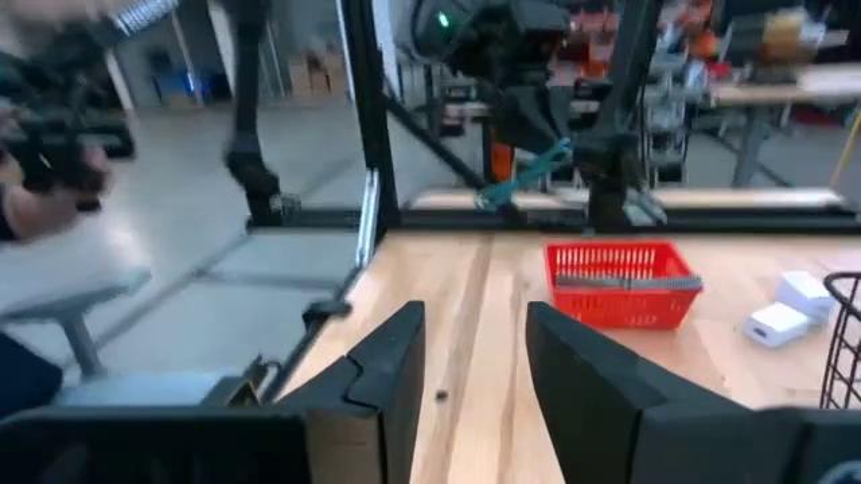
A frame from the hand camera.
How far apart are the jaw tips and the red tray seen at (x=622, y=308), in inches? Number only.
15.7
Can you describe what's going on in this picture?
A dark two-fingered gripper reaches over a light wooden table in what looks like a workshop or lab. A basket, some small white boxes and part of a black wire container sit on the table. Behind it are a dark metal frame, other robotic equipment and cluttered workbenches, all rather blurry.
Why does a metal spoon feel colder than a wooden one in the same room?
Metal conducts heat away from your hand faster than wood does, so it feels colder even at the same temperature.
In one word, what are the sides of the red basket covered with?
Holes
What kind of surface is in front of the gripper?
A light wooden tabletop
